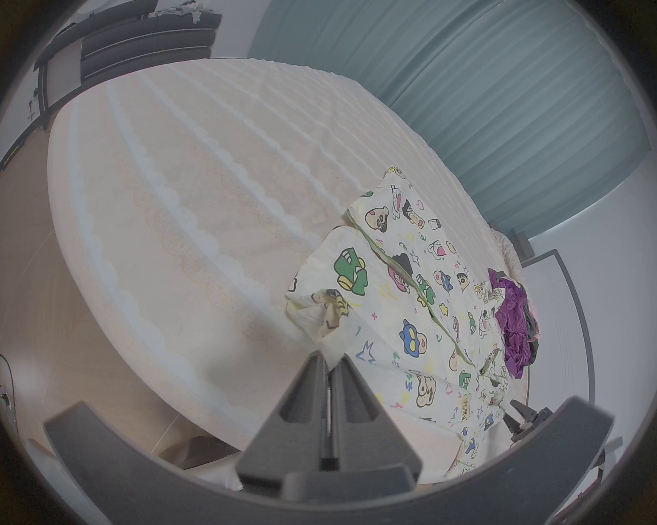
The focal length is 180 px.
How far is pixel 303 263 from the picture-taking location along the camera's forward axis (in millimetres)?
166

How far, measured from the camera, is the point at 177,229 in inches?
4.58

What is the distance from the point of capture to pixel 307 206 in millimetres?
198

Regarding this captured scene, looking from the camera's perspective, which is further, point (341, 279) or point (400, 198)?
point (400, 198)

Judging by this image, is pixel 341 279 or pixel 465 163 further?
pixel 465 163

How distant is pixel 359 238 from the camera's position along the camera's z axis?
209 millimetres

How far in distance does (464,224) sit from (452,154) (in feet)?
3.314

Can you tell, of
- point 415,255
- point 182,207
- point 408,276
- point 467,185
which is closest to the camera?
point 182,207

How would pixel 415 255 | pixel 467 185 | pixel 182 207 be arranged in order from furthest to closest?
1. pixel 467 185
2. pixel 415 255
3. pixel 182 207

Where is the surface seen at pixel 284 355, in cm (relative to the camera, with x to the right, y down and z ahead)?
(-3.3, 7.1, 12.5)

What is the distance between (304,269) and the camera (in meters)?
0.162

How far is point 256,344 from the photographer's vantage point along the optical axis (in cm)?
11.8

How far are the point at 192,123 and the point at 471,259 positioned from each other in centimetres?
70.6

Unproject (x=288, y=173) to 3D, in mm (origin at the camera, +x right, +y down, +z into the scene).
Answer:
(-49, -111, 205)

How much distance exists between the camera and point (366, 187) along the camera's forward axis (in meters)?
0.282

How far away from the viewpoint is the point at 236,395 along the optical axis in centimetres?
9.8

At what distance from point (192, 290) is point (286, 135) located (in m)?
0.254

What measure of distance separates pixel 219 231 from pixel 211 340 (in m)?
0.087

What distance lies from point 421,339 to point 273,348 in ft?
0.608

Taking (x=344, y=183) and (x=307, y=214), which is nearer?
(x=307, y=214)

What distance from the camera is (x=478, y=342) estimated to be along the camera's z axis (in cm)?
30.2

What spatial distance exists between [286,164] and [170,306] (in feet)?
0.661

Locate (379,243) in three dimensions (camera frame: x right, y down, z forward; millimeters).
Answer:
(70, -26, 236)
